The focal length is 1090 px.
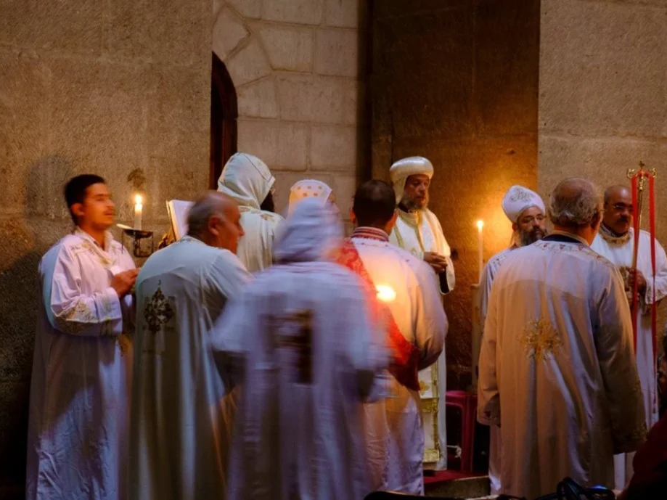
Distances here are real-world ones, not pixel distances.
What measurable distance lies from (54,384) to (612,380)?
2.99 meters

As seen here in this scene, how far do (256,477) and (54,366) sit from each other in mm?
2286

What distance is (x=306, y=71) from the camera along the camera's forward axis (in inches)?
367

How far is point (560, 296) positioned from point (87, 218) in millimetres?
2700

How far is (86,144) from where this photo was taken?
21.7 feet

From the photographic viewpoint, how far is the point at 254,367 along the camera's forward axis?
4020 mm

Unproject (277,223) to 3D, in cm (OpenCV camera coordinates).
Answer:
(-33, -16, 640)

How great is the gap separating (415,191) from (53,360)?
2993 mm

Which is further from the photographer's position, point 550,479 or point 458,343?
point 458,343

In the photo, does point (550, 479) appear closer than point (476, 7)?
Yes

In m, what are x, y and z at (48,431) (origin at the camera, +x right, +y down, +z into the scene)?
(-1.55, 0.99, 5.97)

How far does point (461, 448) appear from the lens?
7.71 m

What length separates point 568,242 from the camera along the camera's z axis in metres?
5.09

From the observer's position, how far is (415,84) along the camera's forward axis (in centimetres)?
907

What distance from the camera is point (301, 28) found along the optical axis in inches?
366

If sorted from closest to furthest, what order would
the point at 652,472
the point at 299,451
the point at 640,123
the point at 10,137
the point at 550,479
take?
1. the point at 652,472
2. the point at 299,451
3. the point at 550,479
4. the point at 10,137
5. the point at 640,123

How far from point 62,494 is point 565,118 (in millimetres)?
4507

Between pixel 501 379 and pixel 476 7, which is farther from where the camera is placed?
pixel 476 7

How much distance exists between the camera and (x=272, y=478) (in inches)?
160

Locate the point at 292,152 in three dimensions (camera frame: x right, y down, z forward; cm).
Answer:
(-34, -83, 925)

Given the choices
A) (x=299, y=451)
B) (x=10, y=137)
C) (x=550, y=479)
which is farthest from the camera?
(x=10, y=137)

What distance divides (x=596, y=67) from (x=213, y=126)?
124 inches

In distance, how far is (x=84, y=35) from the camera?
663cm
